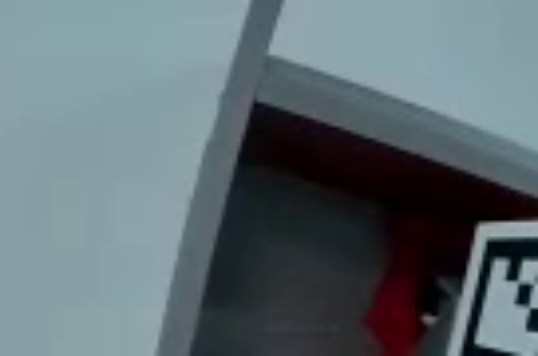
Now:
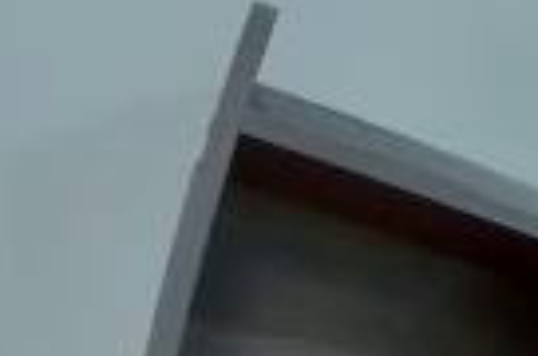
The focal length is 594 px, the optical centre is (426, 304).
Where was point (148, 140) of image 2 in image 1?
[156, 118]
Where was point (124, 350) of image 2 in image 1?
[134, 338]
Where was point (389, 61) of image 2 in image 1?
[407, 33]
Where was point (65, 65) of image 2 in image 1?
[67, 41]
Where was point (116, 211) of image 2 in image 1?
[123, 193]
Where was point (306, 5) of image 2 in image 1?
out of view
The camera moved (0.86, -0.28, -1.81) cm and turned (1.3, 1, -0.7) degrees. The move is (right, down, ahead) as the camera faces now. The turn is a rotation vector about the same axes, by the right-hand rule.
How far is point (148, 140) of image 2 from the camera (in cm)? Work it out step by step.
Match in image 1: (156, 118)
Lens distortion: too large to triangulate
Depth ≈ 34.3 cm
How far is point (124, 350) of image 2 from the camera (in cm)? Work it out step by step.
Match in image 1: (134, 338)
Lens distortion: too large to triangulate
Depth ≈ 34.0 cm
